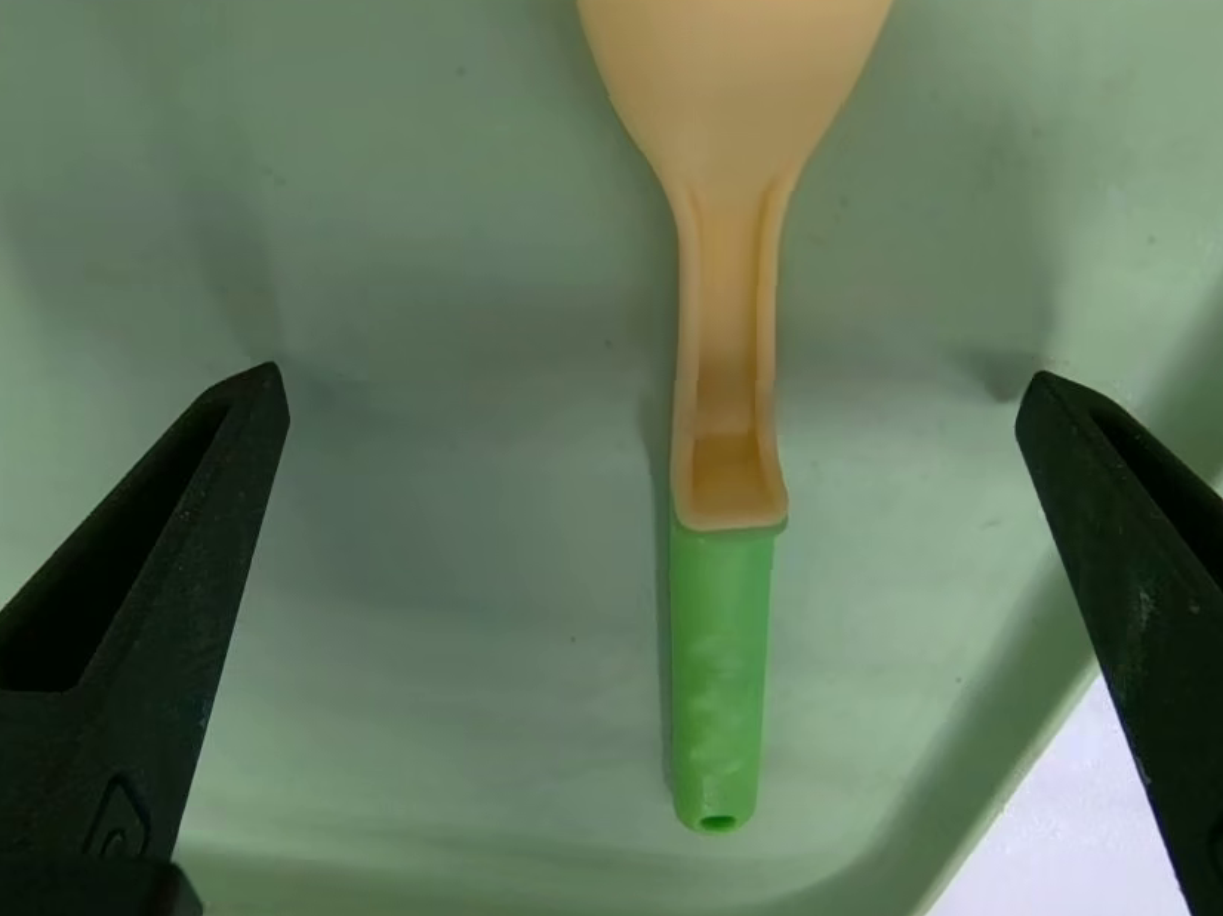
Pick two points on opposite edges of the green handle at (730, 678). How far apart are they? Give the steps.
Physical size: about 1.4 cm
Opposite edges: (672, 673), (764, 681)
Apparent size = sqrt((764 - 672)^2 + (681 - 673)^2) = 92 px
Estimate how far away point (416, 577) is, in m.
0.15
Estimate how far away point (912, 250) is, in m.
0.12
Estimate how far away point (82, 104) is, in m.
0.11
